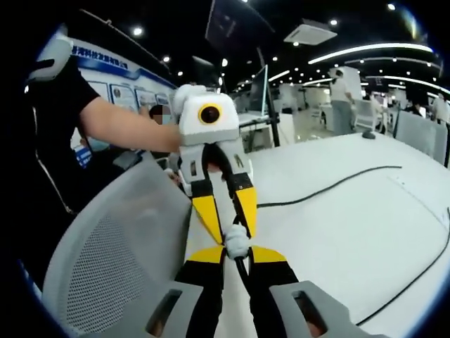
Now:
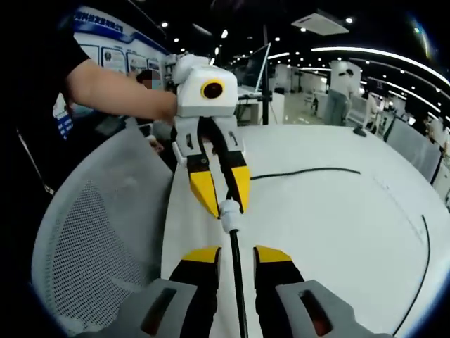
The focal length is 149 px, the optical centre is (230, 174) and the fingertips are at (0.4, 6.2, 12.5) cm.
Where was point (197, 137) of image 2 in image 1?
[202, 163]
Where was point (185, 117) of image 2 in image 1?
[190, 145]
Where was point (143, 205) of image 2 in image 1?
[164, 234]
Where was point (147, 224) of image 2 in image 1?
[168, 252]
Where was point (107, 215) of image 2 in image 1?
[127, 243]
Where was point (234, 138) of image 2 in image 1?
[240, 160]
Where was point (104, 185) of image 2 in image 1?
[122, 215]
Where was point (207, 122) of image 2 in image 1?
[212, 148]
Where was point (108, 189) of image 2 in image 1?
[127, 219]
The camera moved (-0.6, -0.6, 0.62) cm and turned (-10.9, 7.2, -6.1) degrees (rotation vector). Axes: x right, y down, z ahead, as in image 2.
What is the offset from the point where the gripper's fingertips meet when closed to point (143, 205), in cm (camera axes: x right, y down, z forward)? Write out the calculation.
Same point in image 1: (164, 234)
Lens distortion: too large to triangulate
Depth ~ 24.6 cm
Right of the camera ~ -16.5 cm
Down from the camera ~ 6.0 cm
Offset = (right, down, depth) - fingertips = (-16.5, 6.0, 24.6) - (0.4, 6.2, 12.5) = (-16.9, -0.2, 12.1) cm
Between the fingers? no
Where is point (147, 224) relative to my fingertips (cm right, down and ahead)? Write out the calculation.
Same point in image 1: (168, 252)
Lens distortion: too large to triangulate
Depth ~ 23.2 cm
Right of the camera ~ -15.2 cm
Down from the camera ~ 9.1 cm
Offset = (right, down, depth) - fingertips = (-15.2, 9.1, 23.2) - (0.4, 6.2, 12.5) = (-15.6, 2.9, 10.7) cm
Between the fingers? no
